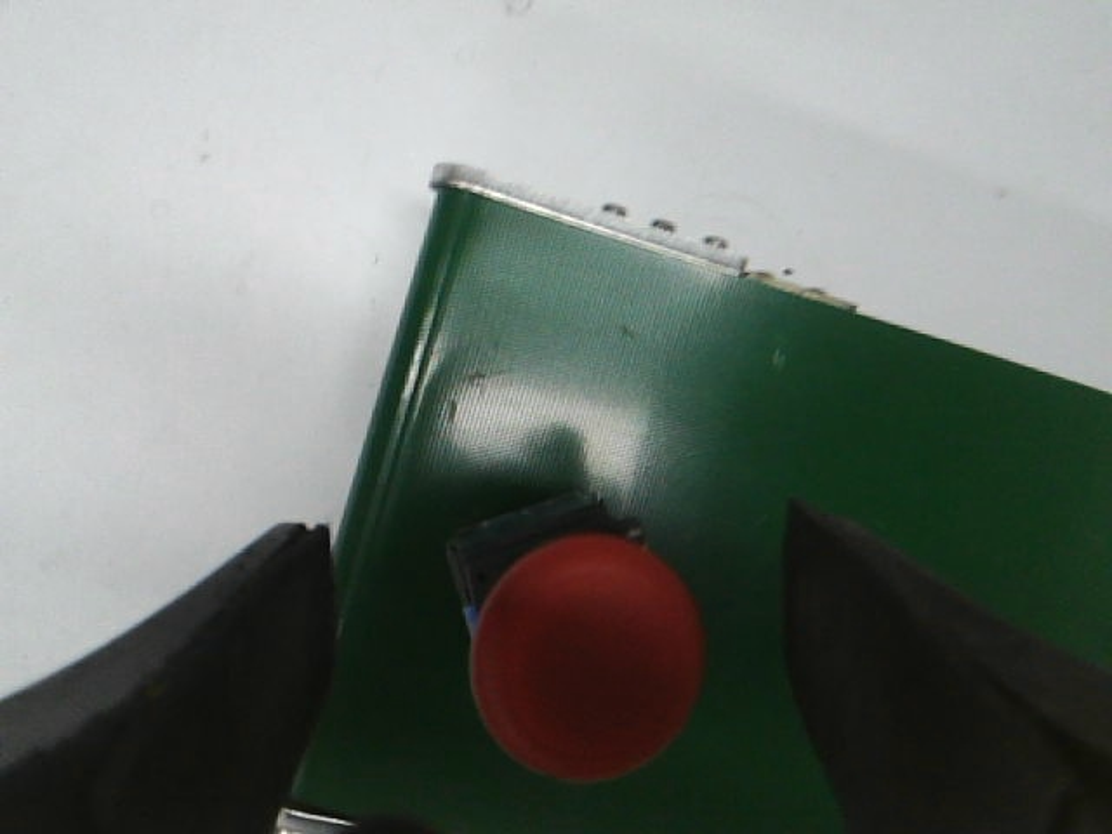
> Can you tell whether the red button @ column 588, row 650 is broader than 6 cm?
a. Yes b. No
b.
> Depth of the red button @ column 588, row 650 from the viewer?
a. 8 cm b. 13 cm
b.
